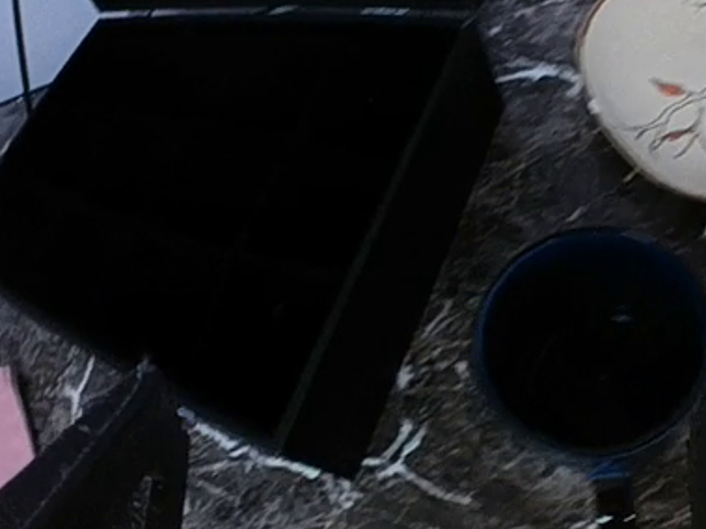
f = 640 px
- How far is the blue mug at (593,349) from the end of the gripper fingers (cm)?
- The fingertips are 22.8 cm from the blue mug at (593,349).
